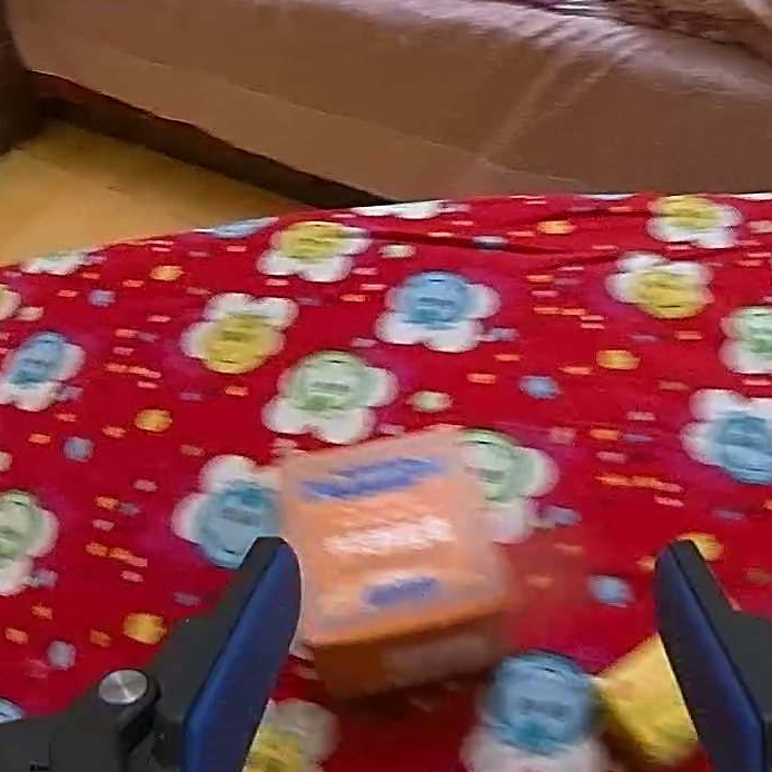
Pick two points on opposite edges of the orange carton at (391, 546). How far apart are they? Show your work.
True size ≈ 5.7 cm
Edge pixels: (371, 443), (418, 682)
Apparent size = √((418 - 371)² + (682 - 443)²) = 244 px
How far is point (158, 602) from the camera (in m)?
0.174
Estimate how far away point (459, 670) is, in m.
0.150
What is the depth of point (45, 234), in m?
1.154
